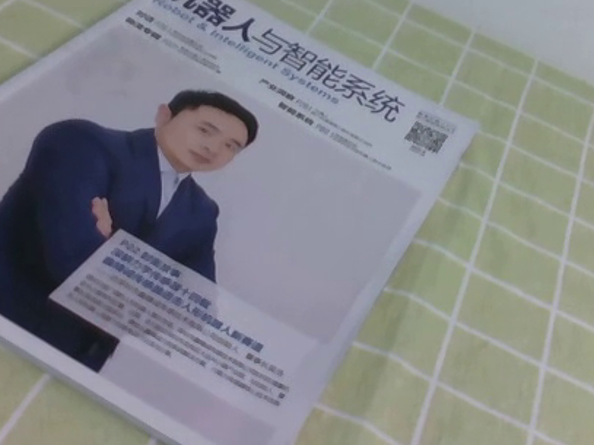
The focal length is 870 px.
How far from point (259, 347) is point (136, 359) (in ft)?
0.174

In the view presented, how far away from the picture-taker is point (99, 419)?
339 millimetres

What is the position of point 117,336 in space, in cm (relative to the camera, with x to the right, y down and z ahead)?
(-7.4, 4.7, 36.5)

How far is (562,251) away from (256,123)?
0.606ft

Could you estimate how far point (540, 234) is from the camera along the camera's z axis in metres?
0.491

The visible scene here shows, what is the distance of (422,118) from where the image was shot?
53.3 centimetres

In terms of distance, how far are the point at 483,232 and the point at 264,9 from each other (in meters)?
0.208

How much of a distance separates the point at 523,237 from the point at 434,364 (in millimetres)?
118

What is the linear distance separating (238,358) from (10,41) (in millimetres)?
223

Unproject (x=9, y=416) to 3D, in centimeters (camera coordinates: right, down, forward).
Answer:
(-10.6, 7.2, 33.0)

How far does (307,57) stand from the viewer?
0.541 meters

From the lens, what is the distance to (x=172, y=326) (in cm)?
37.6

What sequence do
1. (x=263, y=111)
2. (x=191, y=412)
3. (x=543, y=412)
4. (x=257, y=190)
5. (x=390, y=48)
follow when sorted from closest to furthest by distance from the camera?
1. (x=191, y=412)
2. (x=543, y=412)
3. (x=257, y=190)
4. (x=263, y=111)
5. (x=390, y=48)

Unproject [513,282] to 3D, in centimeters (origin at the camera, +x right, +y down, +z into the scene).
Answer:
(11.3, 3.1, 45.7)

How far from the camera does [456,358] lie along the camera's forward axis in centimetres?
41.0

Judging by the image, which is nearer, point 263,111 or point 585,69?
point 263,111

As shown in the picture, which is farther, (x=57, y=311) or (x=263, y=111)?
(x=263, y=111)

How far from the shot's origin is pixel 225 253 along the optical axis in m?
0.412

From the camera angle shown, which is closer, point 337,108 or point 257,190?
point 257,190

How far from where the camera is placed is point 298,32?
0.558m

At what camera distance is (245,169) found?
1.495ft

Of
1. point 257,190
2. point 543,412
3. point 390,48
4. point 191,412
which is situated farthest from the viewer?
point 390,48

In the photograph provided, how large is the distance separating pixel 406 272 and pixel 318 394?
3.70 inches
